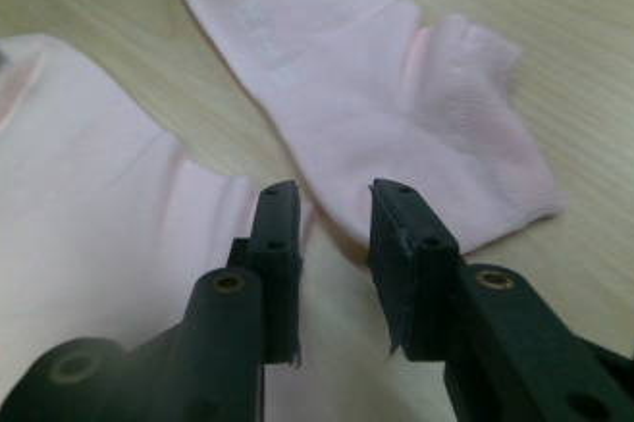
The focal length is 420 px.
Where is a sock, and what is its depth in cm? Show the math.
Location: (376, 89)
Endpoints: (286, 141), (466, 21)
Size in pixels = sqrt((466 - 286)^2 + (141 - 21)^2) = 216 px
Real size ≈ 8.0 cm
Distance = focal length * real size / size in pixels = 420 * 8.0 / 216 = 15.6 cm
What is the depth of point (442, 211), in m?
0.132
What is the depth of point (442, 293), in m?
0.074
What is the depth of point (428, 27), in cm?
17.3
